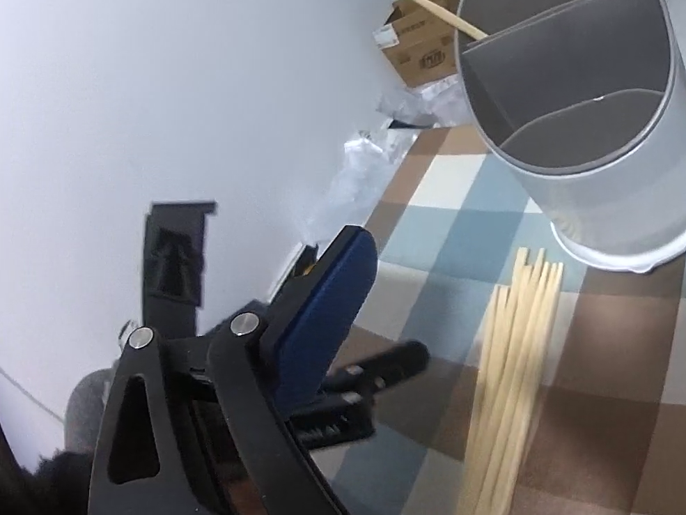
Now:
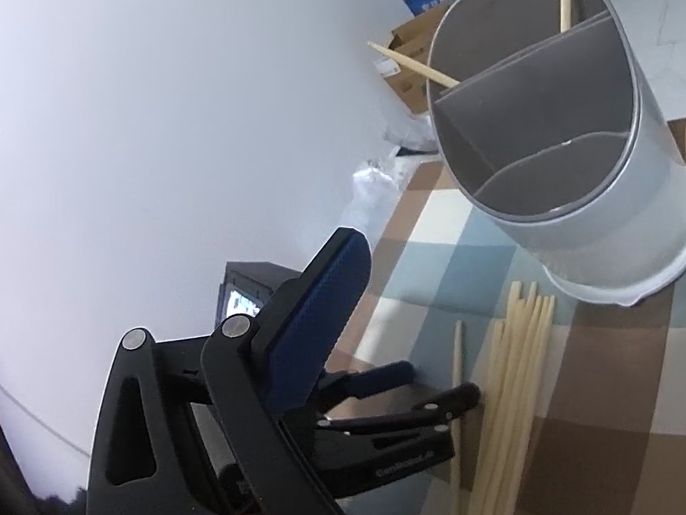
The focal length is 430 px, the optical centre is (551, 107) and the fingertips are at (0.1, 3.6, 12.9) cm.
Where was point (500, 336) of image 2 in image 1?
[504, 303]
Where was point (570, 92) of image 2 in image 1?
[601, 51]
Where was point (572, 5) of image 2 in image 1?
out of view
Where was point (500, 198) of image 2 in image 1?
[526, 151]
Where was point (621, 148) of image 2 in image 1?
[656, 105]
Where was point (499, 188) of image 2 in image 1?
[525, 140]
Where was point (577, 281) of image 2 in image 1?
[589, 245]
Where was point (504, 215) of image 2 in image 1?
[530, 167]
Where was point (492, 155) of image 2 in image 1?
[514, 111]
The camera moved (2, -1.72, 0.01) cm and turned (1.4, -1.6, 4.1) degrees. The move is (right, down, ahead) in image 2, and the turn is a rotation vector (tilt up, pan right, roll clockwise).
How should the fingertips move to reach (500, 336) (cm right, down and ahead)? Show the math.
Same point in image 1: (504, 303)
Lens distortion: too large to triangulate
Depth ~ 25.7 cm
Right of the camera ~ -3.4 cm
Down from the camera ~ 15.3 cm
Offset = (right, down, depth) - fingertips = (-3.4, 15.3, 25.7) - (0.1, 3.6, 12.9) = (-3.5, 11.7, 12.8) cm
Between the fingers? no
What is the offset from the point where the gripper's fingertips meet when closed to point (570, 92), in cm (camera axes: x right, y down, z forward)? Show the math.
Same point in image 1: (601, 51)
Lens distortion: small
With the camera's turn undone = (601, 51) rotated by (-1.4, 1.6, -4.1) degrees = (609, 58)
Shift in x = 609 - 570 = 39 px
Pixels from centre = 609 - 551 = 58 px
Depth = (focal length * move right - pixels from centre * move ahead) / shift = (430 * 2 - 58 * 0.01) / 39 = (860 - 0.58) / 39 = 859.42 / 39 = 22.0 cm
Right of the camera = (x - centre x) * depth / focal length = (570 - 551) * 22.0 / 430 = 1.0 cm
Down from the camera = (y - centre y) * depth / focal length = (92 - 107) * 22.0 / 430 = -0.8 cm
Offset = (right, down, depth) - fingertips = (1.0, -0.8, 22.0) - (0.1, 3.6, 12.9) = (0.9, -4.4, 9.1) cm
Between the fingers? no
